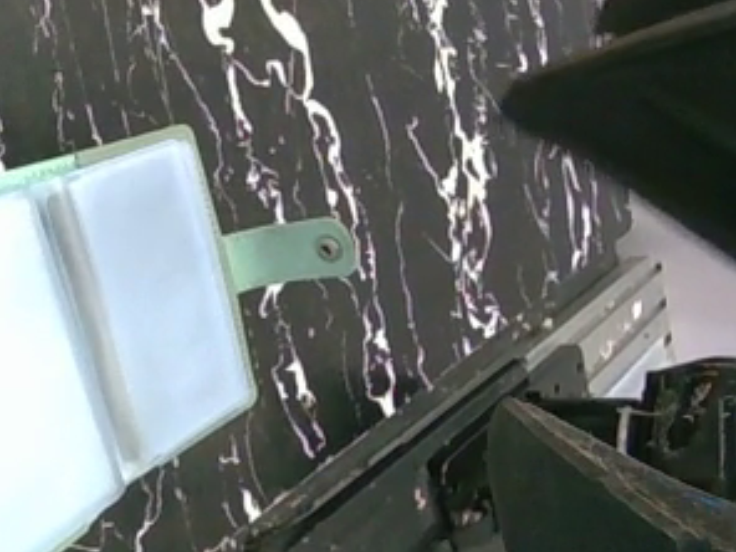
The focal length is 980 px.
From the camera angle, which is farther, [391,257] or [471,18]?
[471,18]

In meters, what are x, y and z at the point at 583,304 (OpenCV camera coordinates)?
(0.138, 0.019, 0.666)

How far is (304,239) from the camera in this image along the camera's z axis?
0.342m

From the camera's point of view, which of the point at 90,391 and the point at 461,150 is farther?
the point at 461,150

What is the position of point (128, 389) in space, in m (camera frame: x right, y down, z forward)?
(-0.073, 0.035, 0.290)

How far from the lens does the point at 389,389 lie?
1.455 feet

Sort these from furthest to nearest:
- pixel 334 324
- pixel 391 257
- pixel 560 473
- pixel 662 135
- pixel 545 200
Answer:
pixel 545 200 → pixel 391 257 → pixel 334 324 → pixel 662 135 → pixel 560 473

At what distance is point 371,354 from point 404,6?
0.569 ft

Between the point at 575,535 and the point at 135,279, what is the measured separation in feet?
0.666

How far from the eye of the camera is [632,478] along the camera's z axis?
0.113 metres

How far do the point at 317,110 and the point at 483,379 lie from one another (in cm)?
19.0

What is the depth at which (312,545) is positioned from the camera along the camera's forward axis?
391 mm

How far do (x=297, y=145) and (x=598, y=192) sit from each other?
355 millimetres

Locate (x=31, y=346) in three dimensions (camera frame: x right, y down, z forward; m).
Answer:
(-0.092, 0.019, 0.256)

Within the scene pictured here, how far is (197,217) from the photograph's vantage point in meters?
0.324

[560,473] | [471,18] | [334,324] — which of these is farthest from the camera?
[471,18]

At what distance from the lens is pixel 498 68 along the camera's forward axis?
574mm

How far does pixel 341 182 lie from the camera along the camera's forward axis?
0.423 m

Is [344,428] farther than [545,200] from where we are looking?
No

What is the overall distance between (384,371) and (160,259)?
0.161m

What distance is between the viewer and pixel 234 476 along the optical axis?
13.67 inches

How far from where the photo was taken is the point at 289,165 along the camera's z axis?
1.286 feet

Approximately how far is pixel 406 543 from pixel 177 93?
0.235 metres
